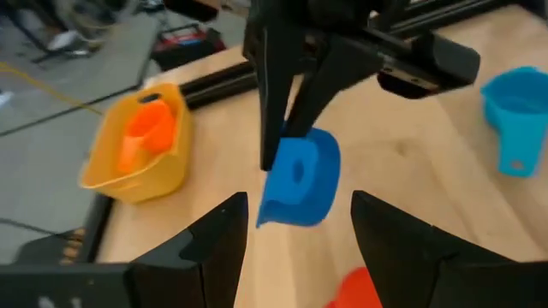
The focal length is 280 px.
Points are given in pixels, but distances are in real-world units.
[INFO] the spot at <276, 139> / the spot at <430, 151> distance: 27 centimetres
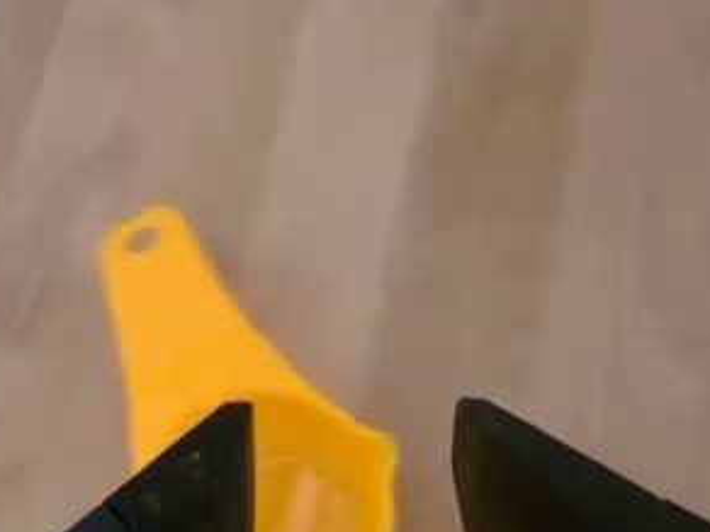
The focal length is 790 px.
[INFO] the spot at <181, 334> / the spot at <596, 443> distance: 12 centimetres
